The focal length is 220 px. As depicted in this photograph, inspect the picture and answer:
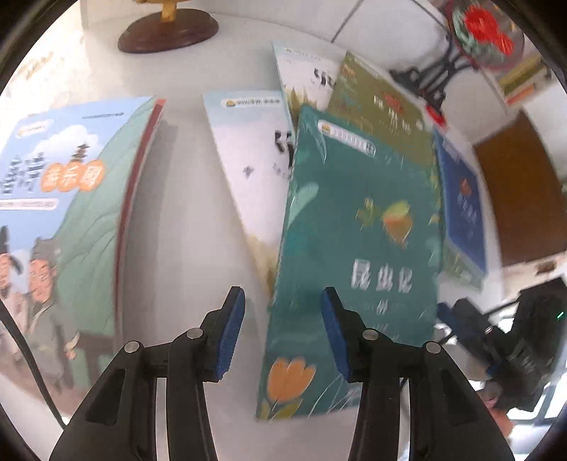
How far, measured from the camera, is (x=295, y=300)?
11.7 centimetres

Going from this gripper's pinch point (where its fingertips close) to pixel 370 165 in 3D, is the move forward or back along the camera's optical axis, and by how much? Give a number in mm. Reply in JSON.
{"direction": "forward", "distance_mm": 24}

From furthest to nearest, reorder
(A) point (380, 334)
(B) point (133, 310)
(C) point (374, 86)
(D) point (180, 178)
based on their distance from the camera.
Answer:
(C) point (374, 86)
(D) point (180, 178)
(B) point (133, 310)
(A) point (380, 334)

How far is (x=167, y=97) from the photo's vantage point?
0.450 feet

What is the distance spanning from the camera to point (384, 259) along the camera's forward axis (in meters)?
0.142

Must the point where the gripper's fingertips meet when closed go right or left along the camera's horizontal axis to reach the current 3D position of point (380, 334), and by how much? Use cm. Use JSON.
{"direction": "right", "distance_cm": 3.9}

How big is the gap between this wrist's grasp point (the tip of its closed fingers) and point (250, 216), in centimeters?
5.0

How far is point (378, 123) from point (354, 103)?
0.033 metres

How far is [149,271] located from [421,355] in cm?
14.3

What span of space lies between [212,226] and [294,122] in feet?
0.331

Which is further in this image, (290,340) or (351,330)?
(290,340)

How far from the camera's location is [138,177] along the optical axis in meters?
0.104

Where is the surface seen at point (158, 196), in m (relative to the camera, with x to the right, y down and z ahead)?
(-0.079, -0.024, 0.121)

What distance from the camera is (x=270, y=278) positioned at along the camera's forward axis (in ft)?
0.413

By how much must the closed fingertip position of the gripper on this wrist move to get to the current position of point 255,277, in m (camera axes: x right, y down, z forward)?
(-0.016, -0.009, 0.002)

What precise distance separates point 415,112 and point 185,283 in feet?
1.239

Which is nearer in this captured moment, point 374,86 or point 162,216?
point 162,216

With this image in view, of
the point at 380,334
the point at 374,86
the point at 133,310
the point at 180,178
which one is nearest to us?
the point at 380,334

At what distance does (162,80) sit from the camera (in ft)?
0.454

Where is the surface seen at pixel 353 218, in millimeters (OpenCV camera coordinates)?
(47, -11, 138)

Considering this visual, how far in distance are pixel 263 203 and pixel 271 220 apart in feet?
0.038

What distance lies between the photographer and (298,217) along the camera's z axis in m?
0.126

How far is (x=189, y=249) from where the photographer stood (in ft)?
0.400

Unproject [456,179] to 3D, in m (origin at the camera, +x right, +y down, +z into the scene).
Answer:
(0.279, -0.089, 0.256)

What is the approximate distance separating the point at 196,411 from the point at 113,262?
0.282 feet

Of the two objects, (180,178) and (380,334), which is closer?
(380,334)

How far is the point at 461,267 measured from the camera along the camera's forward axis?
21.2cm
